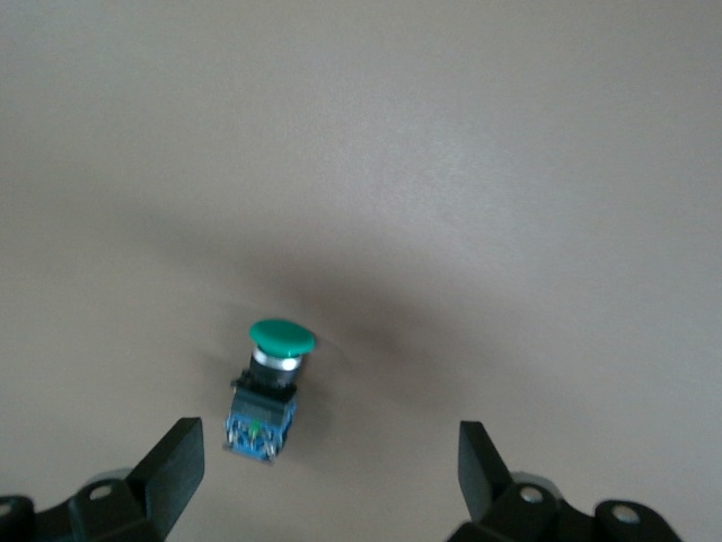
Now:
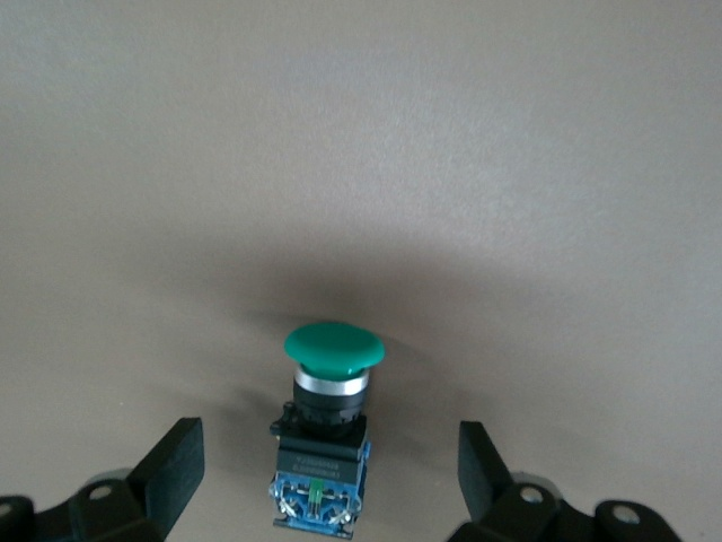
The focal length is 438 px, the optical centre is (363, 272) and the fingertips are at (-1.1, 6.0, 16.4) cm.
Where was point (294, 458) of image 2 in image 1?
[243, 405]
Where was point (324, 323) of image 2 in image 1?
[279, 319]
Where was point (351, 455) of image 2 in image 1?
[280, 408]
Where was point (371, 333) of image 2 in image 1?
[309, 331]
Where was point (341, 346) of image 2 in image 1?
[287, 337]
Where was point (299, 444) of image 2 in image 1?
[248, 396]
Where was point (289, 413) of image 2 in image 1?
[245, 377]
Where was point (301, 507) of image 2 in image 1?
[243, 439]
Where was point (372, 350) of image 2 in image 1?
[307, 342]
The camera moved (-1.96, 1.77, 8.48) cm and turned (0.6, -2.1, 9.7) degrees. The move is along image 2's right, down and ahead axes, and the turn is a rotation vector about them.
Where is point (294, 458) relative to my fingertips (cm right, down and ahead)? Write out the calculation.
Match in image 1: (243, 405)
Lens distortion: small
Without the rotation = (243, 405) rotated by (-0.6, 2.1, -9.7) degrees = (284, 426)
Disparity in y = 426 − 458 = -32 px
Pixels from centre = 426 − 272 = 154 px
Depth = (focal length × move down − pixels from centre × move ahead) ÷ disparity = (438 × 1.77 − 154 × 8.48) ÷ (-32) = (775.26 − 1305.92) ÷ (-32) = -530.66 ÷ (-32) = 16.6 cm
Right of the camera = (x − centre x) × depth ÷ focal length = (294 − 363) × 16.6 ÷ 438 = -2.6 cm
Down from the camera = (y − centre y) × depth ÷ focal length = (458 − 272) × 16.6 ÷ 438 = 7.0 cm
From the fingertips = (right, down, depth) − fingertips = (-2.6, 7.0, 16.6) − (-1.1, 6.0, 16.4) = (-1.5, 1.0, 0.2) cm
Between the fingers? maybe
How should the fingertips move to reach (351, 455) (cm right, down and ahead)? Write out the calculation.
Match in image 1: (280, 408)
Lens distortion: small
Without the rotation = (280, 408) rotated by (-0.6, 2.1, -9.7) degrees = (321, 423)
Disparity in y = 423 − 455 = -32 px
Pixels from centre = 423 − 272 = 151 px
Depth = (focal length × move down − pixels from centre × move ahead) ÷ disparity = (438 × 1.77 − 151 × 8.48) ÷ (-32) = (775.26 − 1280.48) ÷ (-32) = -505.22 ÷ (-32) = 15.8 cm
Right of the camera = (x − centre x) × depth ÷ focal length = (351 − 363) × 15.8 ÷ 438 = -0.4 cm
Down from the camera = (y − centre y) × depth ÷ focal length = (455 − 272) × 15.8 ÷ 438 = 6.6 cm
From the fingertips = (right, down, depth) − fingertips = (-0.4, 6.6, 15.8) − (-1.1, 6.0, 16.4) = (0.7, 0.6, -0.6) cm
Between the fingers? yes
